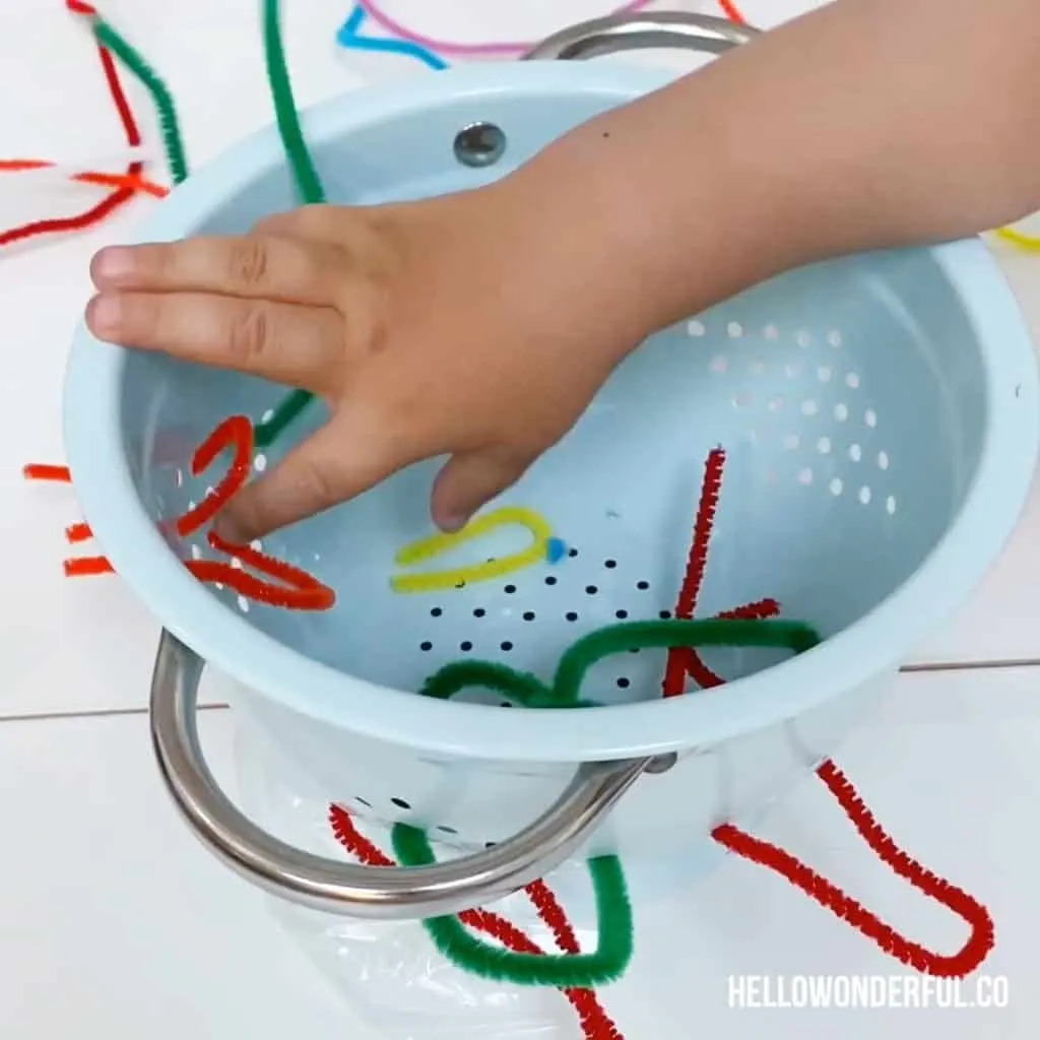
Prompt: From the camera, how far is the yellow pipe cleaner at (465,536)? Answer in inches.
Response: It's about 21.4 in away.

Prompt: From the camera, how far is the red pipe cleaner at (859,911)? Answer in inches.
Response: It's about 18.4 in away.

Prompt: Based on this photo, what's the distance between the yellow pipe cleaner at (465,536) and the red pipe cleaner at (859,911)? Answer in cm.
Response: Close to 14.6 cm.

